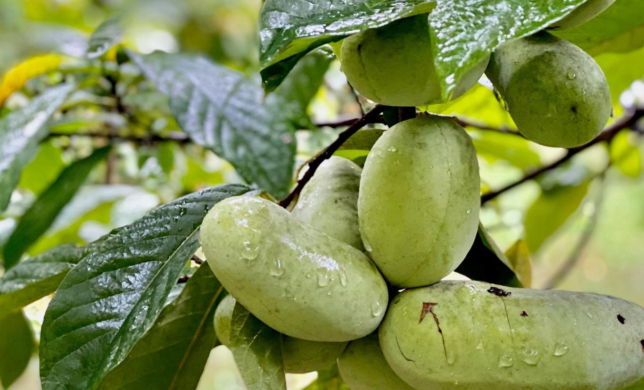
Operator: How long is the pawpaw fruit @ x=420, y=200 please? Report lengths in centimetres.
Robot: 8.0 cm.
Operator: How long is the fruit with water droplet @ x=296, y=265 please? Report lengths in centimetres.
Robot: 9.1 cm.
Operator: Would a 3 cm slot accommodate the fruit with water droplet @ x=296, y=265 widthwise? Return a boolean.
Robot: False
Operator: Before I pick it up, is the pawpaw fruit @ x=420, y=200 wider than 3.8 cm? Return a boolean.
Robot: True
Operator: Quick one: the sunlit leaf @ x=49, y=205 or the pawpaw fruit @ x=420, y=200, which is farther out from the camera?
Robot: The sunlit leaf.
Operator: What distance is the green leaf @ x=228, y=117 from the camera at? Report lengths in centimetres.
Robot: 59.2 cm.
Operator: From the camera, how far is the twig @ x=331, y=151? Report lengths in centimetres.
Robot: 45.7 cm.
